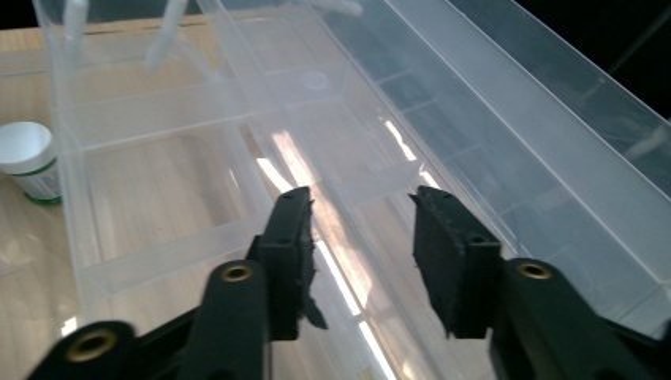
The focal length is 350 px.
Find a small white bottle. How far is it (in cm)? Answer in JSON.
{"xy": [26, 146], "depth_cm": 24.0}
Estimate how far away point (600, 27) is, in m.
1.528
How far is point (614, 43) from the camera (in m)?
1.522
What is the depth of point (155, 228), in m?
0.290
